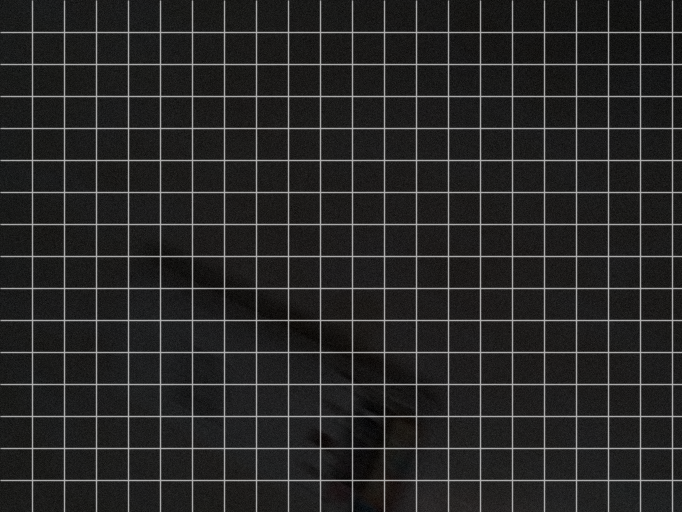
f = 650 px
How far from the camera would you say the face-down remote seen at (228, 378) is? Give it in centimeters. Roughly 22.8 cm.
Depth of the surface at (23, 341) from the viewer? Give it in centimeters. The depth is 29.9 cm.
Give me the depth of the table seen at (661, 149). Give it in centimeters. Around 17.5 cm.
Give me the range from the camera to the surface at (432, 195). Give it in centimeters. The surface at (432, 195) sits about 20.6 cm away.
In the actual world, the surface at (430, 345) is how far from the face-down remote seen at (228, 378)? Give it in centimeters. Estimated: 7.3 cm.
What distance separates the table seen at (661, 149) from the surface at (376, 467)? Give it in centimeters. Roughly 13.3 cm in a straight line.
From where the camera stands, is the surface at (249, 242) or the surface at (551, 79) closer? The surface at (551, 79) is closer to the camera.
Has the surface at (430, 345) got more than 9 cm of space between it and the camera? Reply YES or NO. YES
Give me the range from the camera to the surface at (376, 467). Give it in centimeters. Its depth is about 21.2 cm.
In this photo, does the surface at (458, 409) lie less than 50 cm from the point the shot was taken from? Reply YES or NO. YES
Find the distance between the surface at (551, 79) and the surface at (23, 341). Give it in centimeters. Approximately 25.0 cm.
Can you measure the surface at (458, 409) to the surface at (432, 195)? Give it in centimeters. About 7.1 cm apart.
